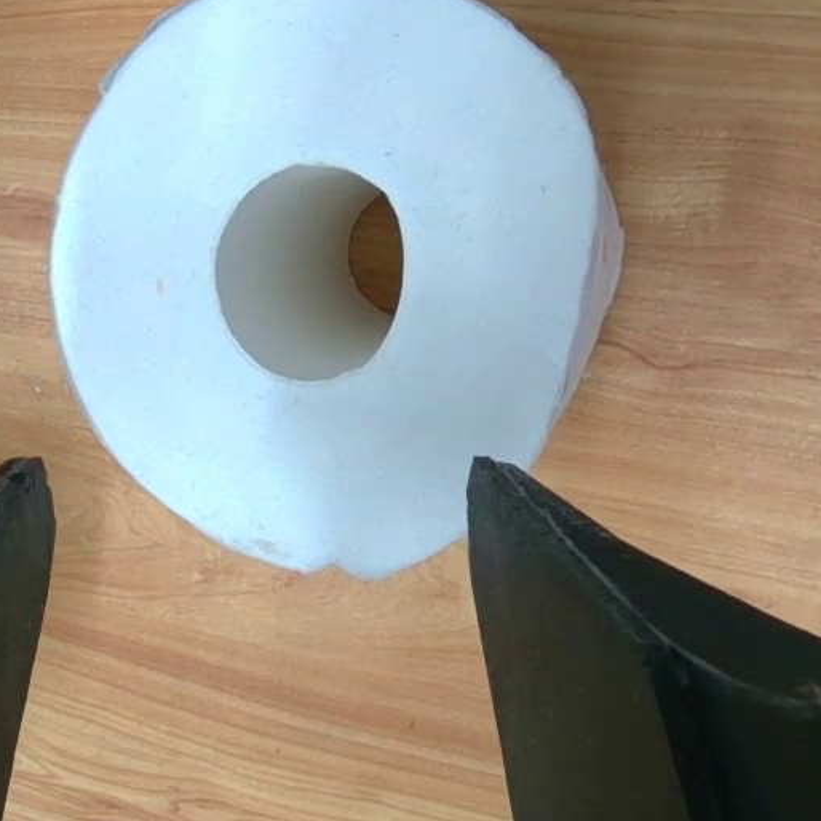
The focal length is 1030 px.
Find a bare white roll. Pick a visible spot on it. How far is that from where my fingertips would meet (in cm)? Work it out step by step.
Where the fingertips would meet: pixel (254, 479), depth ≈ 14.9 cm
Bare white roll: pixel (331, 87), depth ≈ 18.4 cm
Forward = object depth - fingertip depth = 18.4 - 14.9 = 3.5 cm
Right of the fingertips ≈ 1.4 cm
Down from the fingertips ≈ -6.6 cm
Distance = √(forward² + right² + down²) = √(3.5² + 1.4² + (-6.6)²) = 7.6 cm
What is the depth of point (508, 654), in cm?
11.9
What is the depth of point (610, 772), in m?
0.083
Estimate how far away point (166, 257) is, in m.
0.198
